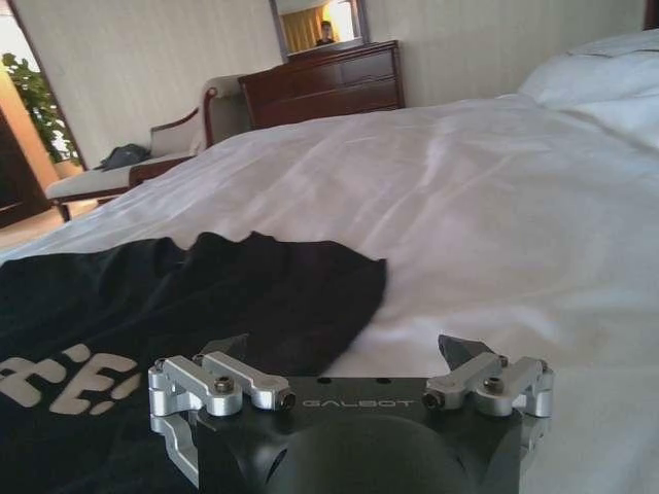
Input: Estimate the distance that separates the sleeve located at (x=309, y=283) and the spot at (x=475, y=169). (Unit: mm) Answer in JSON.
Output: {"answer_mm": 289}
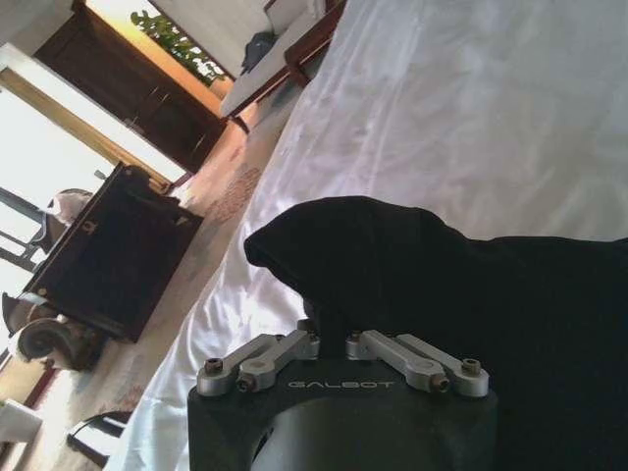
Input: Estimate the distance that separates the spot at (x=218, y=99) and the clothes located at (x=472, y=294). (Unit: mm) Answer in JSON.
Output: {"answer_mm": 5470}
